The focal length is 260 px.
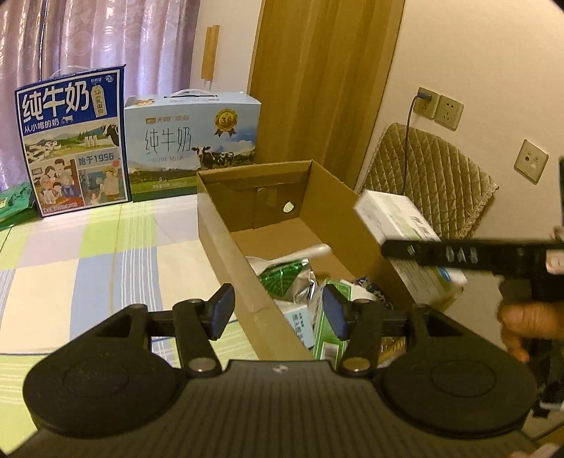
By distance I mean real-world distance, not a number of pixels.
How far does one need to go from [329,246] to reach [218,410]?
442 mm

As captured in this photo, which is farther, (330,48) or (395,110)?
(395,110)

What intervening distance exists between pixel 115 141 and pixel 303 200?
380 mm

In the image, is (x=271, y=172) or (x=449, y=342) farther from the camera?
(x=271, y=172)

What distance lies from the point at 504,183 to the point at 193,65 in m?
1.279

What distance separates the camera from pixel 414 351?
0.200ft

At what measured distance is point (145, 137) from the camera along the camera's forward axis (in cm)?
42.2

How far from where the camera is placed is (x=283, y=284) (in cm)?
35.0

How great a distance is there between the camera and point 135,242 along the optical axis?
404 millimetres

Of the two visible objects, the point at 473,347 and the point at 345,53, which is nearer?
the point at 473,347

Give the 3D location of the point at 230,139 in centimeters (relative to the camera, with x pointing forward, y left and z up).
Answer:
(50.7, 10.1, 17.7)

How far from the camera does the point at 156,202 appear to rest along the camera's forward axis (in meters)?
0.503

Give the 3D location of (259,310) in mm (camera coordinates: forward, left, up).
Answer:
(241, 20, -78)

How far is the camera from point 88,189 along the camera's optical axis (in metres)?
0.418

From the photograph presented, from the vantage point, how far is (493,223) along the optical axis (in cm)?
56.4

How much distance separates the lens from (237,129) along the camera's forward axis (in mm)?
500

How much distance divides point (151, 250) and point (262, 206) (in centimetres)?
20.7

